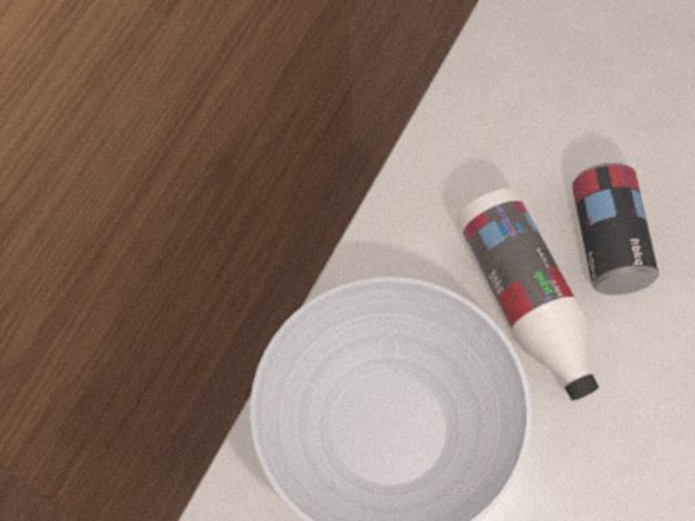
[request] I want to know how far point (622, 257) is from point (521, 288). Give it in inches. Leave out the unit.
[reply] 4
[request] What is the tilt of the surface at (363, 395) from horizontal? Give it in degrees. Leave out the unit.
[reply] 0
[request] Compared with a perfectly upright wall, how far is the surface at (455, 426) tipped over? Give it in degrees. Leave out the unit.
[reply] 50
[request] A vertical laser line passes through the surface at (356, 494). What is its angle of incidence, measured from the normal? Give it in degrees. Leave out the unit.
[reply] 42
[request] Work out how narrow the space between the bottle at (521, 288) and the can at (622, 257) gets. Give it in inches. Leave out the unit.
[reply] 1
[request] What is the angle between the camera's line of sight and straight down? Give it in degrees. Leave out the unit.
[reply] 24
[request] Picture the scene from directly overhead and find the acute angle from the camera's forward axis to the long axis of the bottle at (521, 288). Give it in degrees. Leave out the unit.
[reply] 20
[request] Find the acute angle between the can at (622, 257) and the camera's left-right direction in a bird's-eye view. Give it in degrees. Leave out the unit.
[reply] 85
